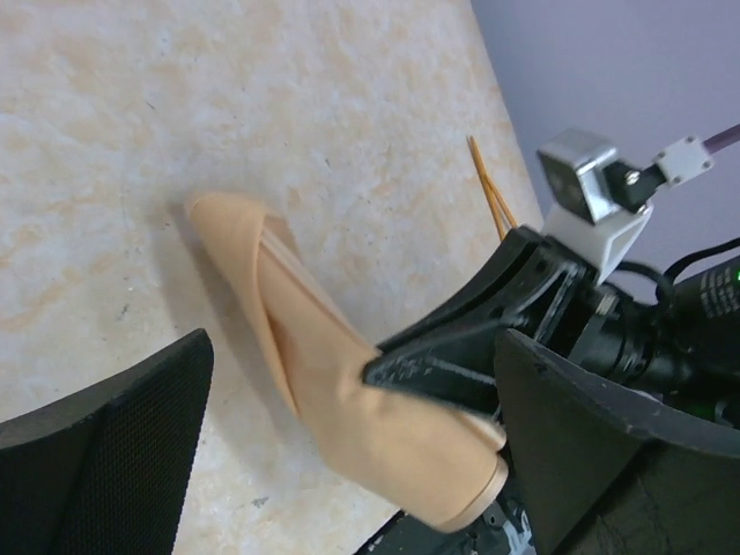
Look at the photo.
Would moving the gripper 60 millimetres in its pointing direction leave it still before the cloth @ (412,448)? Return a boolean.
false

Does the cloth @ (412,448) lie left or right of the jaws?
right

